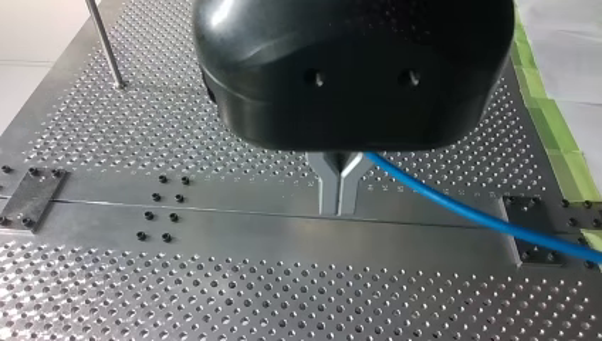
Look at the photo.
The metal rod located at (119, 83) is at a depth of 0.695 meters.
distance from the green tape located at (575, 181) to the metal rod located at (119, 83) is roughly 0.692 meters
